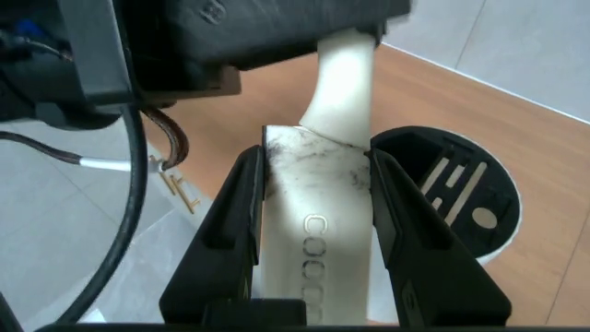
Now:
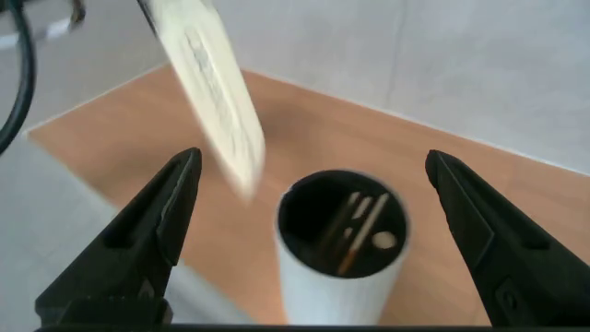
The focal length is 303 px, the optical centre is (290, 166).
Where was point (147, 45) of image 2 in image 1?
out of view
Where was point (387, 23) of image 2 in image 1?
out of view
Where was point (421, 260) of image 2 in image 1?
hidden
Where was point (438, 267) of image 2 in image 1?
[514, 251]
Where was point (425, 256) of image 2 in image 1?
hidden
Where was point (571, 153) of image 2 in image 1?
out of view
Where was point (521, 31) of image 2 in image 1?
out of view
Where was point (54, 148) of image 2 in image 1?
hidden
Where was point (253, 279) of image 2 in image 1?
hidden
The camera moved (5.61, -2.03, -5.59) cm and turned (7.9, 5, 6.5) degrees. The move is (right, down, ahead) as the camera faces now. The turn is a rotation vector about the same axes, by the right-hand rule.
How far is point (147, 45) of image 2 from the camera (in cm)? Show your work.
Same point in image 1: out of view, so can't triangulate
Depth by eye ≈ 100.4 cm
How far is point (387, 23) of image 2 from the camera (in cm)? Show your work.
Same point in image 1: out of view, so can't triangulate
Depth by eye ≈ 65.5 cm
